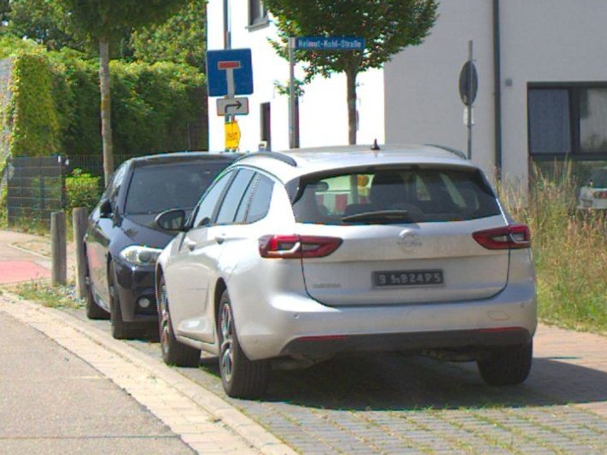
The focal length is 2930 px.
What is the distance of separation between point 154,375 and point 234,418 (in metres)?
3.36

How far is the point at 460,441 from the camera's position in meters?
15.0

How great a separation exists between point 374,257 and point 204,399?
2107 millimetres

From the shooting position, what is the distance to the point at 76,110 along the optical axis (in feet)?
205

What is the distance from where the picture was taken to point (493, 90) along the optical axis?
47.5 meters

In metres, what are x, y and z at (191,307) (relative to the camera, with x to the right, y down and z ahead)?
(-0.77, 0.55, 20.29)

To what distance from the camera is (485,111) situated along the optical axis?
47477 mm

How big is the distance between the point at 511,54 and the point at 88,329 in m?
23.2

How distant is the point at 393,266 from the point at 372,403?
3.26 feet

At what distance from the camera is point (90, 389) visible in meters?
19.0

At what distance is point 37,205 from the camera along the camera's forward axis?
60.7 metres

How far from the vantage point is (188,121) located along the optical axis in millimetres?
79595

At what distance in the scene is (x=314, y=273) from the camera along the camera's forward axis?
16.7 meters

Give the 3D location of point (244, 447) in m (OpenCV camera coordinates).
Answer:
(-0.31, 1.14, 15.34)

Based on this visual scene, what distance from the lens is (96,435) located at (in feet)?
51.9

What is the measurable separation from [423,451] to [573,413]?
1981 millimetres

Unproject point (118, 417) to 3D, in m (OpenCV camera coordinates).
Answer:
(-1.07, 1.09, 16.93)

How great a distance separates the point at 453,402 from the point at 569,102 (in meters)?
31.2
